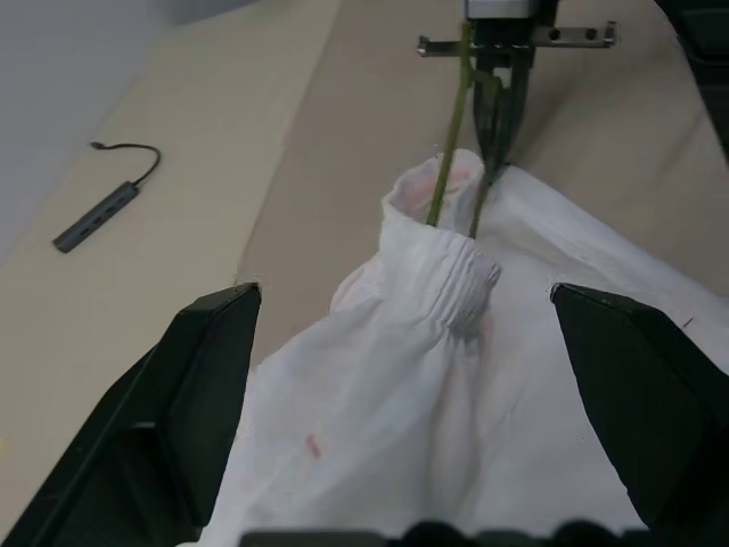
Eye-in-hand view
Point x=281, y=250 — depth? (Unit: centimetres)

39.1 centimetres

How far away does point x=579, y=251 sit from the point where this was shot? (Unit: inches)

11.2 inches

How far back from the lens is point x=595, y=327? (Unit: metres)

0.087 metres

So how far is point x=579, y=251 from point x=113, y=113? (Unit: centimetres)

72.6 centimetres

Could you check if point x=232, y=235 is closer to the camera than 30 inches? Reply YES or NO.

YES

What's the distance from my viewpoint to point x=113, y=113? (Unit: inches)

27.8 inches

